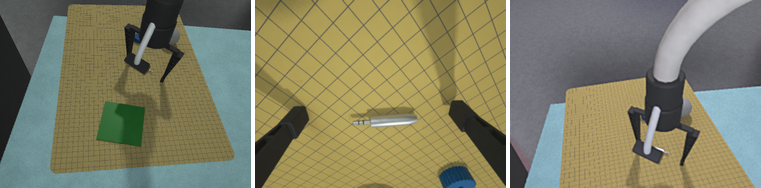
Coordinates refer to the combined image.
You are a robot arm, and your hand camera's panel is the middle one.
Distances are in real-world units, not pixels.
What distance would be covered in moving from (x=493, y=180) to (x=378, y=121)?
0.19m

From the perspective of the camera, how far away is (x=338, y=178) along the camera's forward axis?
0.15 metres

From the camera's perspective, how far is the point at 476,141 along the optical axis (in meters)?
0.08

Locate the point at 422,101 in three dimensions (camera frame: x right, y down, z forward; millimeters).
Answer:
(32, 6, 110)

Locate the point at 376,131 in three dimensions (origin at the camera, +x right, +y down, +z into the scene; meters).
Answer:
(-0.004, 0.032, 0.123)

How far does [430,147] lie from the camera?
14.0cm

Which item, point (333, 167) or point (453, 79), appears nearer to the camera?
point (453, 79)

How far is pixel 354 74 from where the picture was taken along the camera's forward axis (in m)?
0.09

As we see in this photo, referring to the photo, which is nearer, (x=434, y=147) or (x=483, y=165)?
(x=434, y=147)

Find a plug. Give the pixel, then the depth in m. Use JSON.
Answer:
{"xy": [388, 120], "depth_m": 0.106}

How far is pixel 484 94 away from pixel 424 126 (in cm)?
5.3

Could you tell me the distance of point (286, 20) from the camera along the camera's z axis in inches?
2.98

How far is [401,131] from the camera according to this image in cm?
12.5

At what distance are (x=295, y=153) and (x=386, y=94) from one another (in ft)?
0.33

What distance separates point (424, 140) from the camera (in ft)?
0.44

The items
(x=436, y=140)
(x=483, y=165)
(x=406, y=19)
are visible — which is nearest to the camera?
(x=406, y=19)

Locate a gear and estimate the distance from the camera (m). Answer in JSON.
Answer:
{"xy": [457, 178], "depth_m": 0.151}

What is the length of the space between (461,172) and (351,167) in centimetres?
11.9

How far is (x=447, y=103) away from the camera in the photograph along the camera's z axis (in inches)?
4.46
